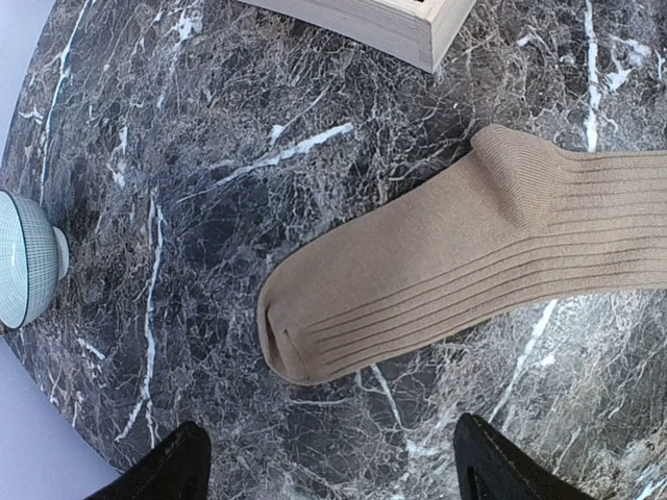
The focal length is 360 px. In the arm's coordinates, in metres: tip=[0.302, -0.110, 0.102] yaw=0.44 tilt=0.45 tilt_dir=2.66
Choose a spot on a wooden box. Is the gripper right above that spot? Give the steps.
Wooden box: at (413, 30)
Going straight down, the gripper lands at: (380, 344)
Error right in the picture ≈ 0.023 m
Error up in the picture ≈ 0.140 m
Picture right, in the arm's axes = (cos(yaw), sin(yaw)) = (cos(0.44), sin(0.44)) = (0.905, 0.426)
Picture up, in the arm's axes = (-sin(yaw), cos(yaw)) = (-0.426, 0.905)
Move = error right × picture right + error up × picture up = 0.023 × (0.905, 0.426) + 0.140 × (-0.426, 0.905) = (-0.039, 0.136) m
New position = tip + move = (0.302, -0.110) + (-0.039, 0.136) = (0.263, 0.026) m
Distance to move = √((-0.039)² + 0.136²) = 0.141 m
Lined up (within 0.02 m)? 0.141 ≥ 0.02, so no
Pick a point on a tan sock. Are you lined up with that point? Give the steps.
Tan sock: at (528, 221)
Going straight down, the gripper lands at: (380, 344)
Error right in the picture ≈ 0.072 m
Error up in the picture ≈ 0.062 m
Picture right, in the arm's axes = (cos(yaw), sin(yaw)) = (cos(0.44), sin(0.44)) = (0.905, 0.426)
Picture up, in the arm's axes = (-sin(yaw), cos(yaw)) = (-0.426, 0.905)
Move = error right × picture right + error up × picture up = 0.072 × (0.905, 0.426) + 0.062 × (-0.426, 0.905) = (0.039, 0.087) m
New position = tip + move = (0.302, -0.110) + (0.039, 0.087) = (0.341, -0.023) m
Distance to move = √(0.039² + 0.087²) = 0.095 m
Lined up (within 0.02 m)? 0.095 ≥ 0.02, so no
